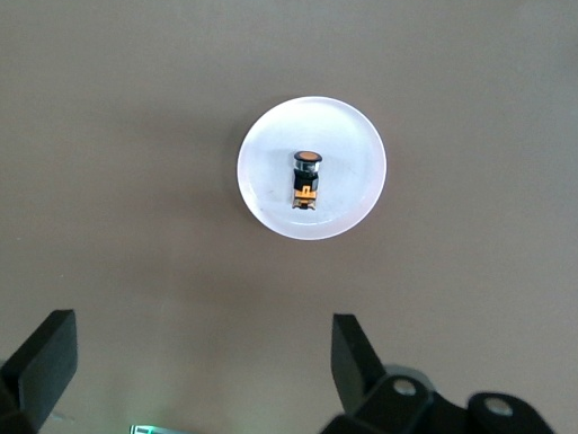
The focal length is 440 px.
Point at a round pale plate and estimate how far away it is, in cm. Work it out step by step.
Pixel: (328, 126)
Opposite edges: (238, 168), (385, 168)
Size in the image = 385 - 238 = 147 px
Physical size: about 18.4 cm
Depth = focal length * physical size / size in the image = 440 * 18.4 / 147 = 55.1 cm
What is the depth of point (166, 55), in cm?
53.5
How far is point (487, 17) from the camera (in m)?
0.511
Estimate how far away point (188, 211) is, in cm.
58.3
